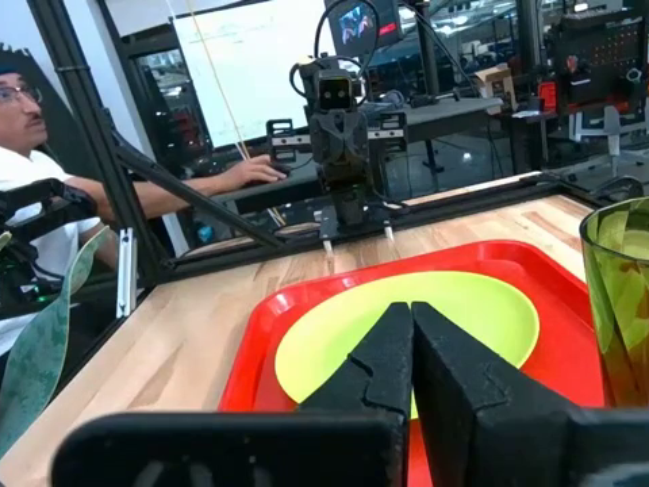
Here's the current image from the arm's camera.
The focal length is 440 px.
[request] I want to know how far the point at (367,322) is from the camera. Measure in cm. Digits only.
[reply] 48.0
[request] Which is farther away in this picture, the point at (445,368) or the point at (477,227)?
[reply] point at (477,227)
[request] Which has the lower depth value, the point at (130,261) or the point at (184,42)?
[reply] point at (130,261)
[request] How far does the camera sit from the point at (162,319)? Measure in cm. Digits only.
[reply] 64.2
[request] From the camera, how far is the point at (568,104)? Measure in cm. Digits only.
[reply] 221.6
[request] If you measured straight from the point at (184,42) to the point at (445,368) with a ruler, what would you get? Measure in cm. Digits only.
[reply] 341.4
